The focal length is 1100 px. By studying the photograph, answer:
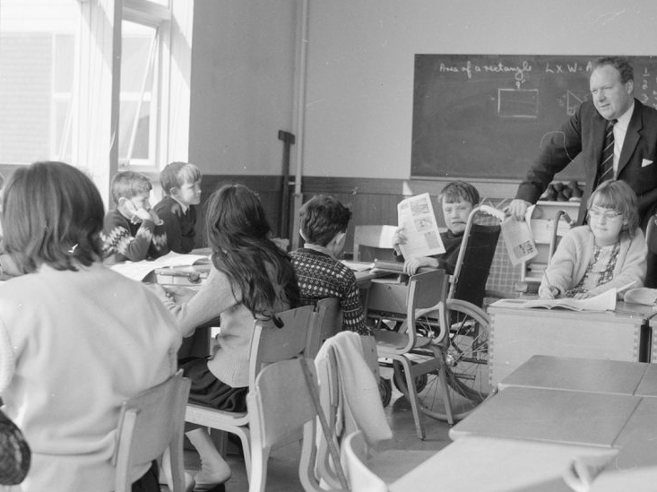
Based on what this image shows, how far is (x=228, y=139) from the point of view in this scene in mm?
8552

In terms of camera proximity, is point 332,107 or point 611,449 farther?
point 332,107

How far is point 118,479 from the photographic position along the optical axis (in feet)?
6.98

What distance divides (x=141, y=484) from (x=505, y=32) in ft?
24.6

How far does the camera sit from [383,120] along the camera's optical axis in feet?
31.5

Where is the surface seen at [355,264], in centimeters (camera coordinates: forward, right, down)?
(571, 14, 10)

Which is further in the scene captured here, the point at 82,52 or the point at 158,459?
the point at 82,52

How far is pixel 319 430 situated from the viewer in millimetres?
2551

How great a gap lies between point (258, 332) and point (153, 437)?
43.3 inches

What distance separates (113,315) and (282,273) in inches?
57.8

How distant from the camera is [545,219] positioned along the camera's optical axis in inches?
344

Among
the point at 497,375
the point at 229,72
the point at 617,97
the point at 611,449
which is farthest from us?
the point at 229,72

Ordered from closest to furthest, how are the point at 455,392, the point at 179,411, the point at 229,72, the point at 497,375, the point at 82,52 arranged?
1. the point at 179,411
2. the point at 497,375
3. the point at 455,392
4. the point at 82,52
5. the point at 229,72

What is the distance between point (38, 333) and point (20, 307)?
0.06m

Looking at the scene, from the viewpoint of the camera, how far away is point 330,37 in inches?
384

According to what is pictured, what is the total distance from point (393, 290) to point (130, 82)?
3.15 metres

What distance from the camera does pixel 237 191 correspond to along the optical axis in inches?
142

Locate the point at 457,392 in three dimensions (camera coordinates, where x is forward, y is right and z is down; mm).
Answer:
(5706, 674, 768)

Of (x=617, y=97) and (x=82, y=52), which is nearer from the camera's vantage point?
(x=617, y=97)

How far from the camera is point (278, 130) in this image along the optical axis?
9539 millimetres

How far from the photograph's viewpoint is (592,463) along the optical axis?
5.42 ft

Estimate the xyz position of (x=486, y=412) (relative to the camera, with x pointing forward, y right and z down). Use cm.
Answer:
(227, 33, 35)

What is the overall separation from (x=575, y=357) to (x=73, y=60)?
4313 mm
